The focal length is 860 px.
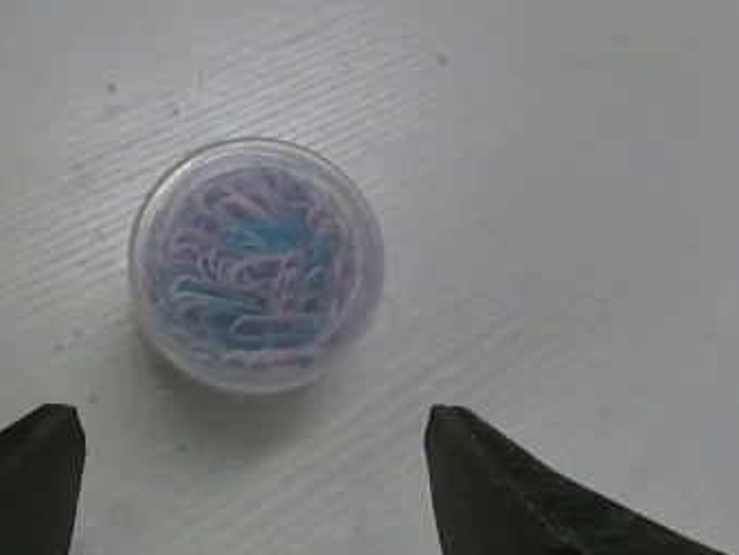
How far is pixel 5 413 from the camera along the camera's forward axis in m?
0.220

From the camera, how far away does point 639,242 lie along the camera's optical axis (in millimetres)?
272

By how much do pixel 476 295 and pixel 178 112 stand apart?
102 millimetres

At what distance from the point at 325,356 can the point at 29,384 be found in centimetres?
8.5

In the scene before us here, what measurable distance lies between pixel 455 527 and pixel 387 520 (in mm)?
118

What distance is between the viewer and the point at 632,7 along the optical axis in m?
0.287

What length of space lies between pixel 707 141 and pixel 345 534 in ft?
0.549

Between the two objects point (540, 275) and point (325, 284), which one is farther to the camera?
point (540, 275)

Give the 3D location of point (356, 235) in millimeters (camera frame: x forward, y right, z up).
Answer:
(205, -4, 10)

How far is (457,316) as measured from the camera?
0.835ft

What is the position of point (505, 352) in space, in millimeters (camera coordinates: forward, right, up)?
(256, 39, -22)

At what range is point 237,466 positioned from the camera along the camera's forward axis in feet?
0.761

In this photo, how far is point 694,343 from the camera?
0.271 metres

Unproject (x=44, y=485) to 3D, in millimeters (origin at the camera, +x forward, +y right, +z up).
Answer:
(123, -49, -31)

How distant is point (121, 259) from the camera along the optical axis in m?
0.235

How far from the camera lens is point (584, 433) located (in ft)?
0.844

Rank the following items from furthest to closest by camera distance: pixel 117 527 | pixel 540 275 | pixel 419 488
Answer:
1. pixel 540 275
2. pixel 419 488
3. pixel 117 527

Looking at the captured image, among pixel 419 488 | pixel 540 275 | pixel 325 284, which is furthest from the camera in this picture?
pixel 540 275

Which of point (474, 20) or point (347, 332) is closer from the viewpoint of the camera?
point (347, 332)

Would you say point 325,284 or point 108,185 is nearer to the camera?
point 325,284

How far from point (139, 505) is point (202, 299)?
6.9 cm

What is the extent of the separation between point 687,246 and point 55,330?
0.627ft

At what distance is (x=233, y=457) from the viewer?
23.2 cm
